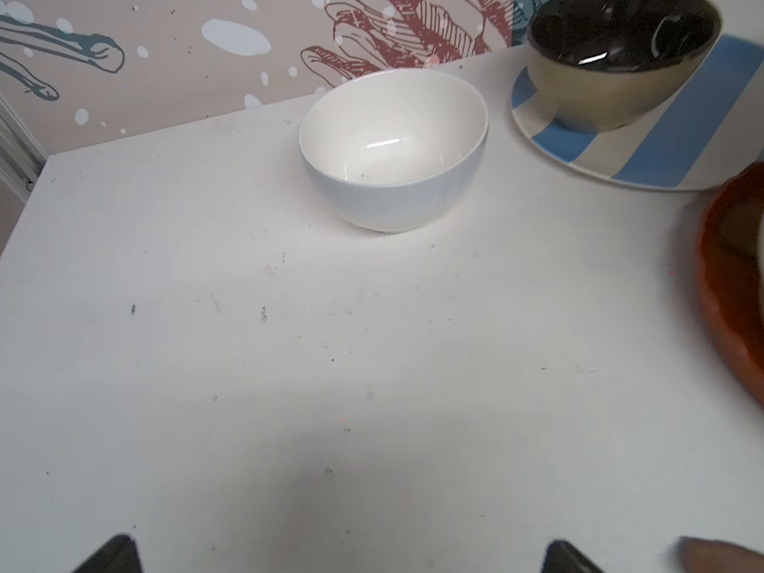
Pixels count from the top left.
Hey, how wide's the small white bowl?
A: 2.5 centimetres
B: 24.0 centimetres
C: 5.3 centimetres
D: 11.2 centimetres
D

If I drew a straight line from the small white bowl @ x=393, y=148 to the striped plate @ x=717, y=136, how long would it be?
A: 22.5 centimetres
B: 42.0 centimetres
A

